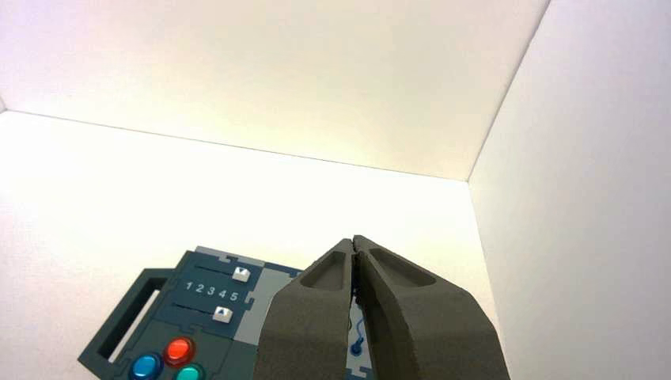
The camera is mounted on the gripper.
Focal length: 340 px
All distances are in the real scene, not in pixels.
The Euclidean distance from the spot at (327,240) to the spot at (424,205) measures 9.0 in.
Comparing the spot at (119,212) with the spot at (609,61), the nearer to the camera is the spot at (609,61).
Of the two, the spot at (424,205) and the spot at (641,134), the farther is the spot at (424,205).
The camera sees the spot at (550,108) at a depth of 18.9 in.
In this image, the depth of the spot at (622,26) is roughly 14.5 in.
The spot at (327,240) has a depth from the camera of 23.9 in.
